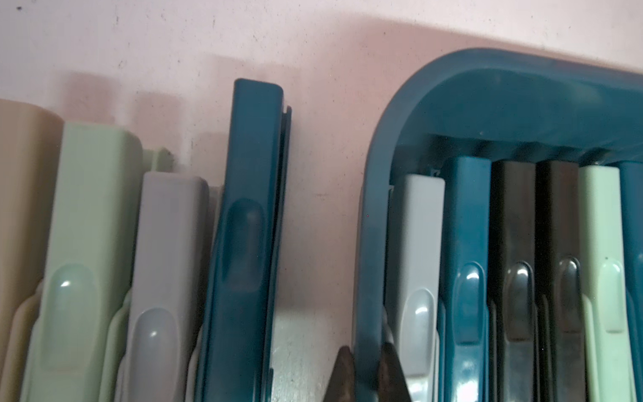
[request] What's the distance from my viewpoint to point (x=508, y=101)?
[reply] about 11.5 centimetres
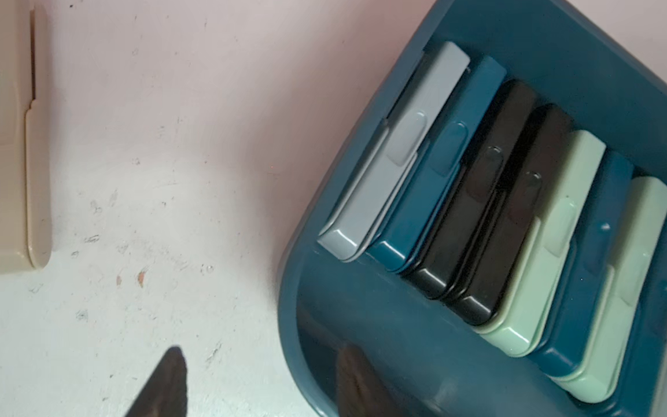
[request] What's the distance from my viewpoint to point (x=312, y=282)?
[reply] about 25.0 centimetres
